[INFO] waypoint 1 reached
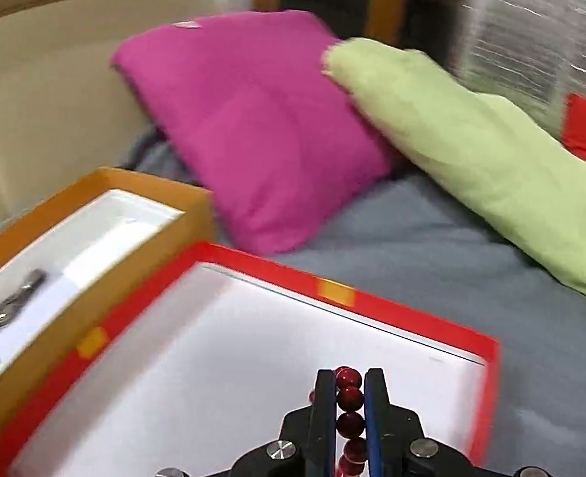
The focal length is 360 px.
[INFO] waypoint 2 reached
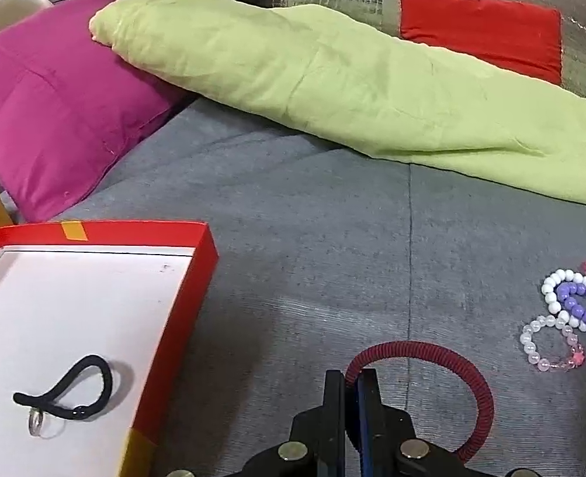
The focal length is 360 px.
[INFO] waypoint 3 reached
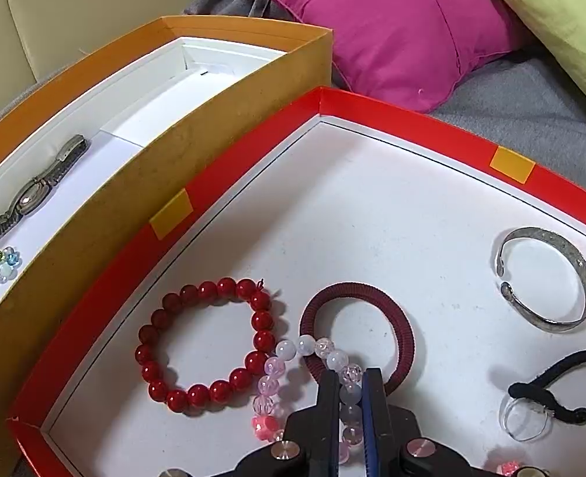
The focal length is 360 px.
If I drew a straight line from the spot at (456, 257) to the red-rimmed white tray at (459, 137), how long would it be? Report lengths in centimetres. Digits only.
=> 8.0
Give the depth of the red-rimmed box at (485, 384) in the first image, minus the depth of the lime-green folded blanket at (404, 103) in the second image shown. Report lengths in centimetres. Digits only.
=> -14.7
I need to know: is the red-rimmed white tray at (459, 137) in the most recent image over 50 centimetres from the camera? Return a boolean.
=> false
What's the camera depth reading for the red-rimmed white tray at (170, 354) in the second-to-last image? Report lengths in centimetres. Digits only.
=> 16.7
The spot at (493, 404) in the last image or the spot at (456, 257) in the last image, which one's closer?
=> spot at (493, 404) in the last image
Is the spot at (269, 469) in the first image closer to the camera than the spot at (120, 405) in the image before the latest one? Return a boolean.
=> true
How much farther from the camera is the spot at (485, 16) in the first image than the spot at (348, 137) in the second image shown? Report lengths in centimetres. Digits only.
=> 35.9
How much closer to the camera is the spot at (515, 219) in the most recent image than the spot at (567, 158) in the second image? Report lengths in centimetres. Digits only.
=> 14.2
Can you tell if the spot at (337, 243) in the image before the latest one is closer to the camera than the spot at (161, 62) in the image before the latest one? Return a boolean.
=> true
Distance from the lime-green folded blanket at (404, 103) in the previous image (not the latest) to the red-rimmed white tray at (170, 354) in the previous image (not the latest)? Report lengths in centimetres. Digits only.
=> 31.9
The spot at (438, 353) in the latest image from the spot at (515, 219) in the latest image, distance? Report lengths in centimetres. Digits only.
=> 10.2
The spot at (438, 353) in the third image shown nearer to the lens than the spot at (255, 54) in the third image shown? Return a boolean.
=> true
